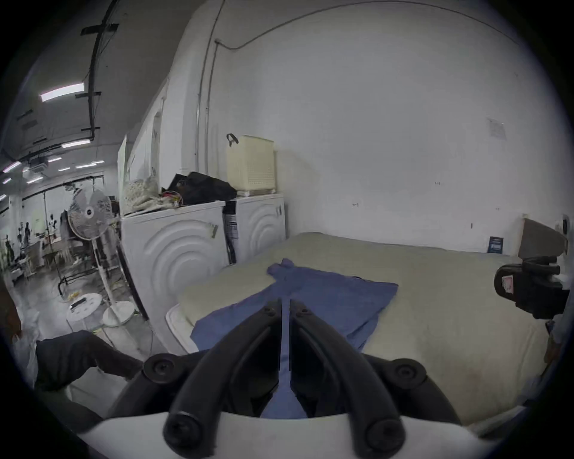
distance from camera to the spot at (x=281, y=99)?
Around 4.4 feet.

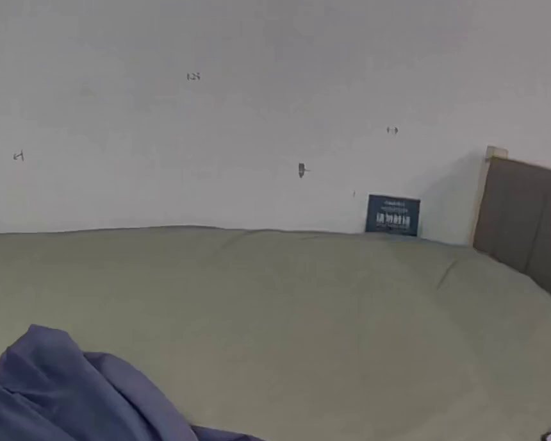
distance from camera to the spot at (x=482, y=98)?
Around 3.5 feet.

